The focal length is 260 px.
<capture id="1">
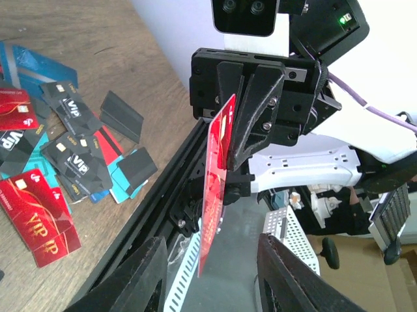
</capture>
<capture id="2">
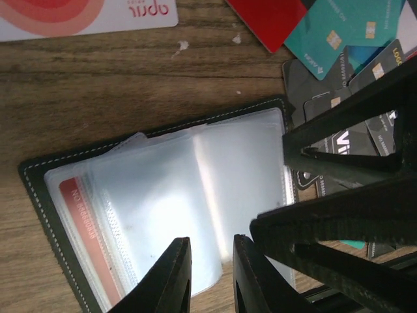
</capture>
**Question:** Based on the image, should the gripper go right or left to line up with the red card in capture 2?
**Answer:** Right

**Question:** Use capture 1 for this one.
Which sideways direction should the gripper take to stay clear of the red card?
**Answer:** Right

